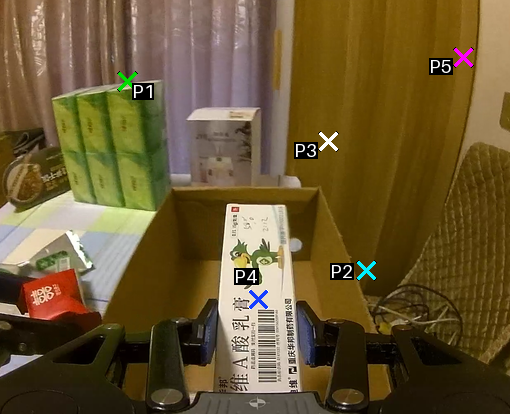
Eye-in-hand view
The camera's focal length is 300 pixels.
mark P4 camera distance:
0.14 m
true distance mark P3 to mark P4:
0.66 m
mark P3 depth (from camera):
0.74 m
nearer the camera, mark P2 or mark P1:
Mark P2
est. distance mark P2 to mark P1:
1.40 m
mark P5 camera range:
0.61 m
